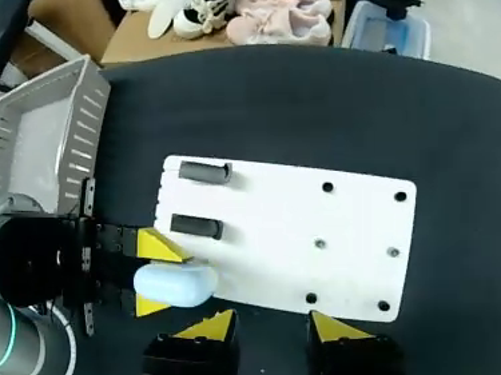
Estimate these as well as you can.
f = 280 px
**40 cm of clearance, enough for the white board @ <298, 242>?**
yes

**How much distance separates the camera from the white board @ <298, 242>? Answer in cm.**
29.7 cm

